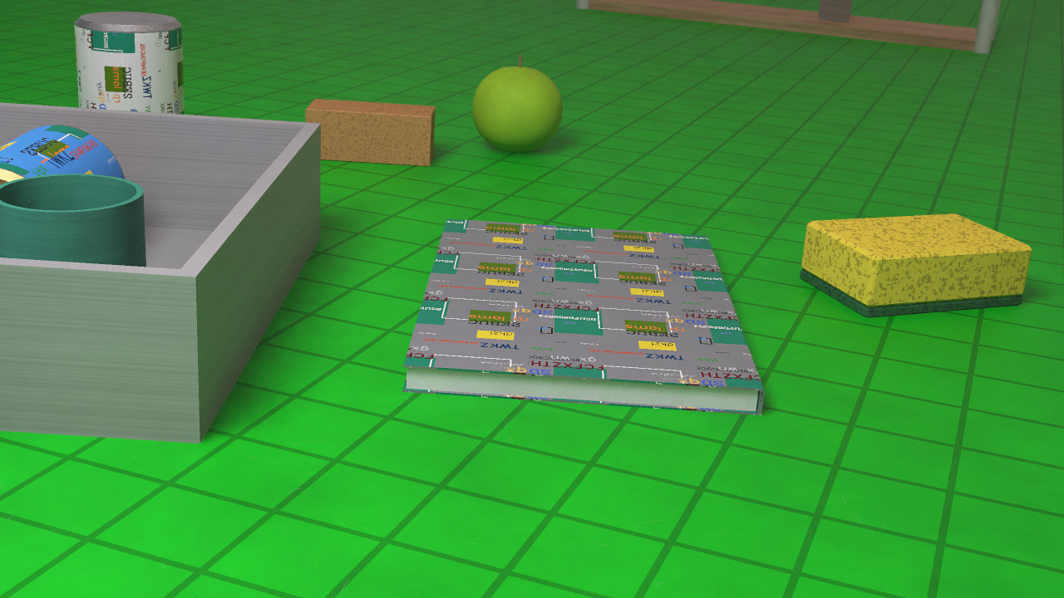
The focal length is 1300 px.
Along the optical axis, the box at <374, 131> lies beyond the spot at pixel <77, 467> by 0.493 metres.
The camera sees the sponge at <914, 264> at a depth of 0.754 metres.
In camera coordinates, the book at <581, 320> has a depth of 0.684 metres.
